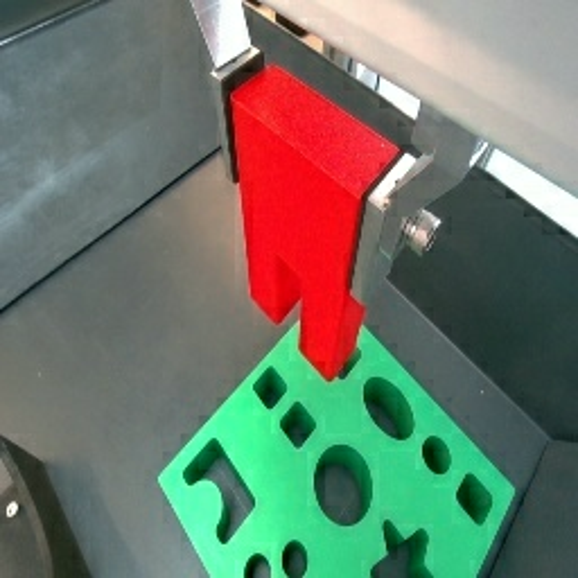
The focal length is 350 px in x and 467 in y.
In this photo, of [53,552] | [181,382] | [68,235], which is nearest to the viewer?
[53,552]

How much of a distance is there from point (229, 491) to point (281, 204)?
28.0cm

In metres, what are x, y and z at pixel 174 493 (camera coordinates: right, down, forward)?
(-0.094, 0.135, 0.308)

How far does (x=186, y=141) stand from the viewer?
567 millimetres

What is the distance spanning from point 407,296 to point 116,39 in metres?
0.478

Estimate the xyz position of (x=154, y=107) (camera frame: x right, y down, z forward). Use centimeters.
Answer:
(-19.8, -21.1, 54.2)

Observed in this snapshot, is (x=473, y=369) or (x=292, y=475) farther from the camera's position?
(x=473, y=369)

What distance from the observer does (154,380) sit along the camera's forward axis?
40.6 centimetres

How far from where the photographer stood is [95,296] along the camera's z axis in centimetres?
45.4

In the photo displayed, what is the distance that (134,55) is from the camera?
51.0 centimetres

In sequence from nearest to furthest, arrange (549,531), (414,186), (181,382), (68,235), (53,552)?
1. (414,186)
2. (53,552)
3. (549,531)
4. (181,382)
5. (68,235)

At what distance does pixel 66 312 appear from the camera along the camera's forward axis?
1.450 ft

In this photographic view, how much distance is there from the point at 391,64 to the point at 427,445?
1.091ft

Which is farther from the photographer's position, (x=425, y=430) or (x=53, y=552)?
(x=425, y=430)

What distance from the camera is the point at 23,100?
45.7cm

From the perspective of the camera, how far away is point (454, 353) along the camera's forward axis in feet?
1.398

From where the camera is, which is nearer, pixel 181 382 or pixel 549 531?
pixel 549 531

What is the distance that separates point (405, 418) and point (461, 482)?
0.064 meters

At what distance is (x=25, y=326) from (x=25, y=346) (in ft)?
0.076

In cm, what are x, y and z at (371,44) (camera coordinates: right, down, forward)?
(1.9, -4.0, 7.6)

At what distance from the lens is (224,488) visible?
35.1 cm

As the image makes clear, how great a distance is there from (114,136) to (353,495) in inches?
18.84

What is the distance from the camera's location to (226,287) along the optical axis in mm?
463
